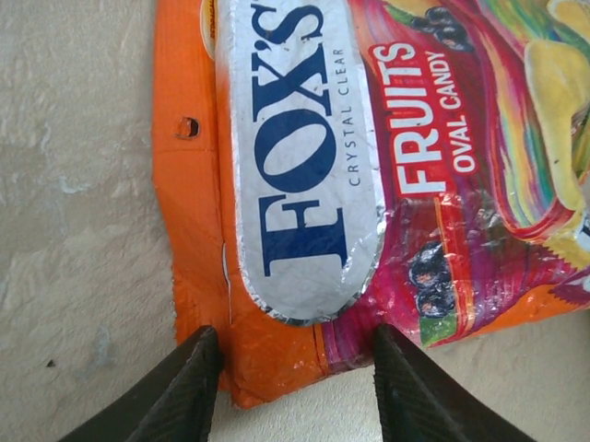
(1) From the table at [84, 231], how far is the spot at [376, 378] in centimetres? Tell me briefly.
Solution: Close to 8.3 centimetres.
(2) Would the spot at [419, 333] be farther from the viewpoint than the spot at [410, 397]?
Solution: Yes
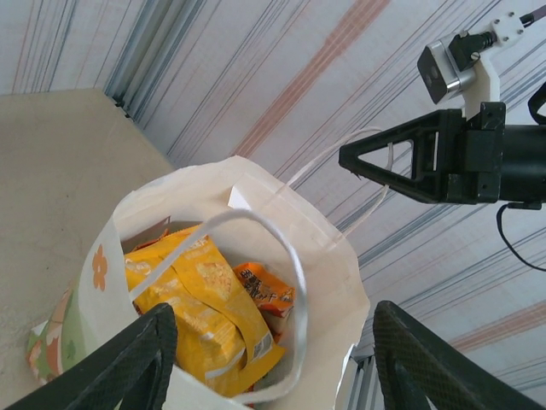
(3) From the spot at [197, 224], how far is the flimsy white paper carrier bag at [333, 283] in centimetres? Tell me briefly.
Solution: Close to 14.6 centimetres.
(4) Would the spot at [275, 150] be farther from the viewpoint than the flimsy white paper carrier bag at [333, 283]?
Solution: Yes
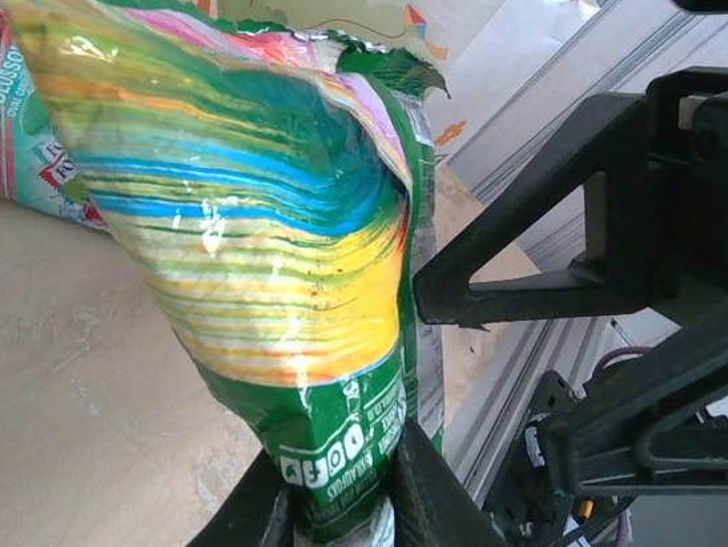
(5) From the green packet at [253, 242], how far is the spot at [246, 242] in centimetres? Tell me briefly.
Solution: Close to 0.1 centimetres.
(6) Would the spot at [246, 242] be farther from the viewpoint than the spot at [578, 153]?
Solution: No
